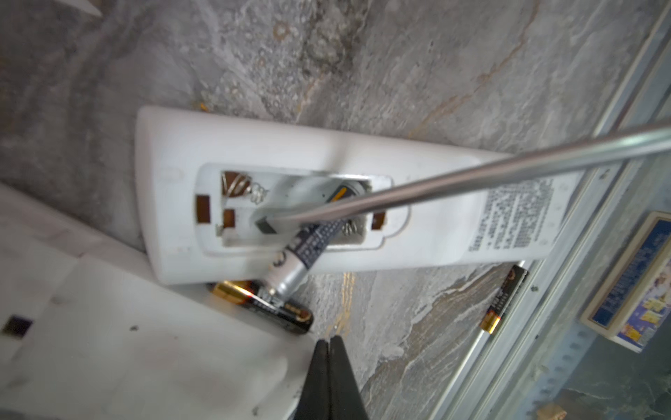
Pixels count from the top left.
1. From where this photo was taken, how far away is the remote control near x=254, y=153, in metres? Just the number.
0.067
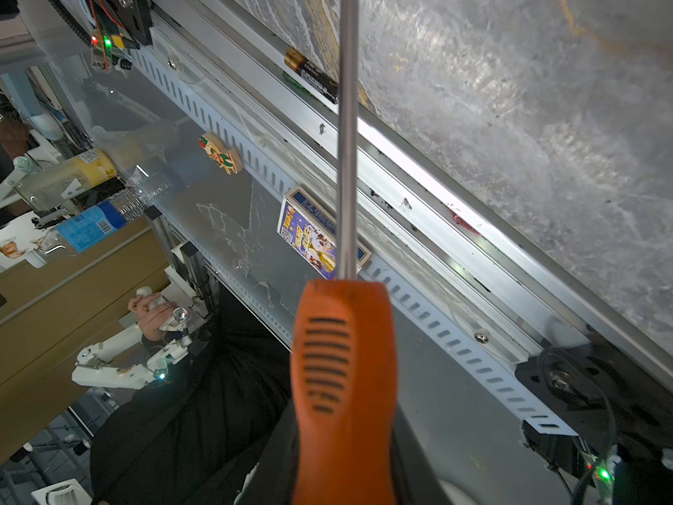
2. From where this photo was taken, how far away is the loose battery near x=311, y=75, in metres? Just the number.
0.174
